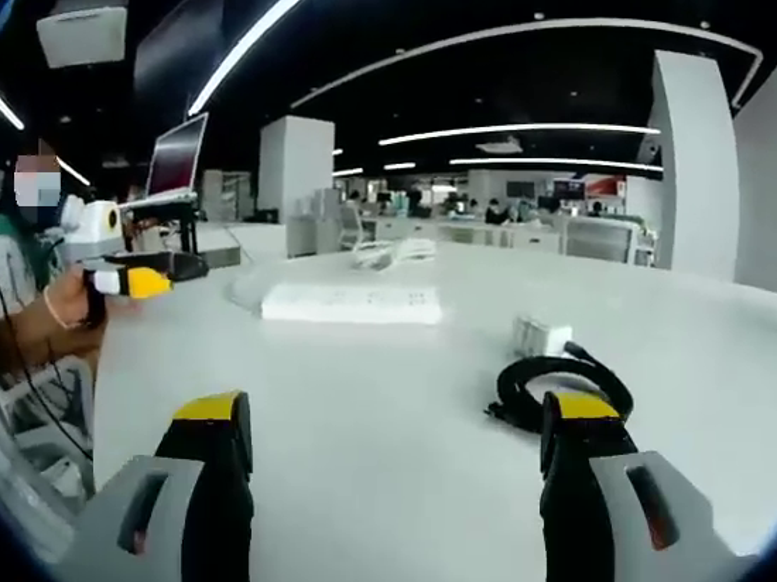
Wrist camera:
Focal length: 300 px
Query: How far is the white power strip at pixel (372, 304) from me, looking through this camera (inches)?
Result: 12.8 in
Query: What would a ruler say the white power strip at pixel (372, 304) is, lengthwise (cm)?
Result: 20.4 cm
